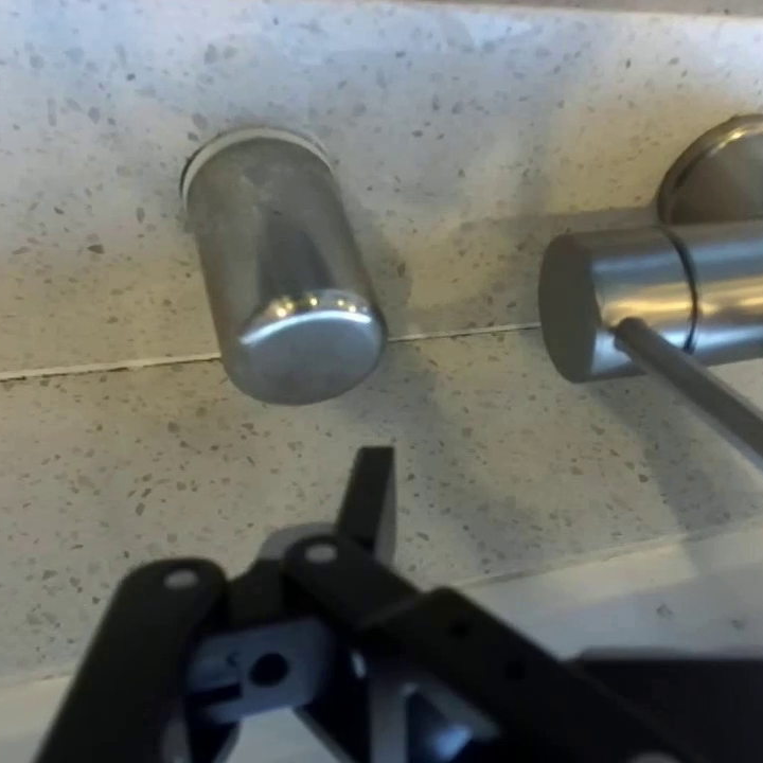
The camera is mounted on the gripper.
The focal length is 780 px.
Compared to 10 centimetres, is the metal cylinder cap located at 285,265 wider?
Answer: No.
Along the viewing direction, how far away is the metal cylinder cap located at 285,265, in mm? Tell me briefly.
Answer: The distance between the lens and the metal cylinder cap located at 285,265 is 190 millimetres.
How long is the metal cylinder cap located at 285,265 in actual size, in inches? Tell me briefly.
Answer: The maximum extent of the metal cylinder cap located at 285,265 is roughly 3.1 inches.
